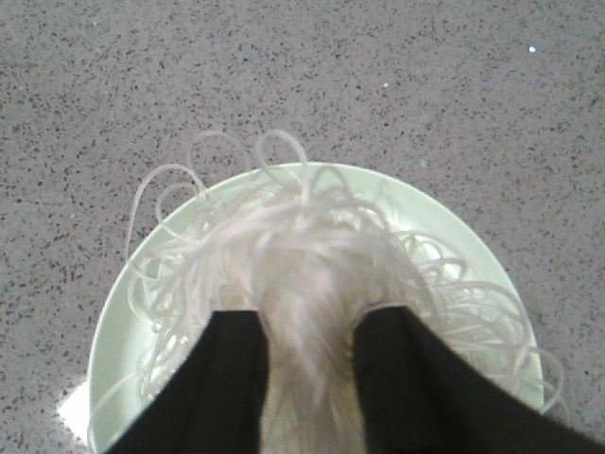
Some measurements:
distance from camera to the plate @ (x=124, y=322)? 0.198 m
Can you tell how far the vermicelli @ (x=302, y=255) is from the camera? 0.129 m
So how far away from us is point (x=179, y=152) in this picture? 0.260 m
